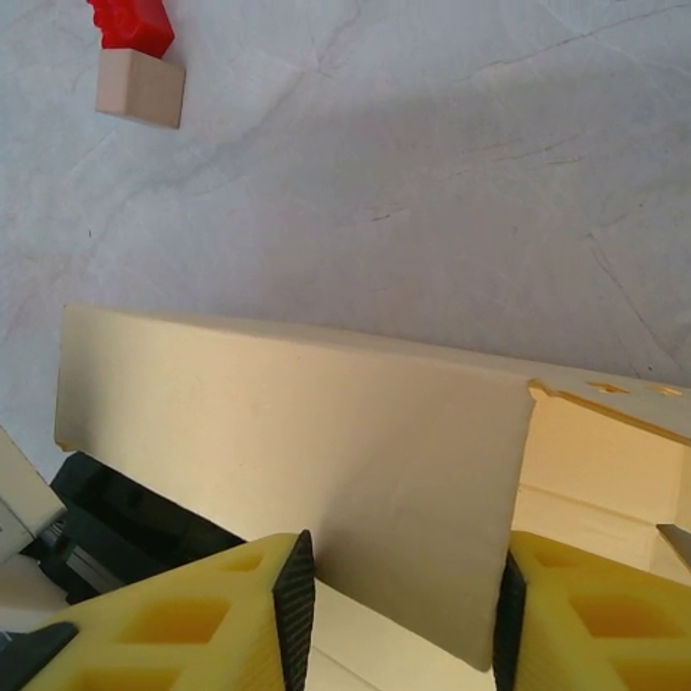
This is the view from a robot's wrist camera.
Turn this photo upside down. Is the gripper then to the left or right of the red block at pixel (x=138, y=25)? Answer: left
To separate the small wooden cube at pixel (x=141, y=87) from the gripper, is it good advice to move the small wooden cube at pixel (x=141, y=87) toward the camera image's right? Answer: no
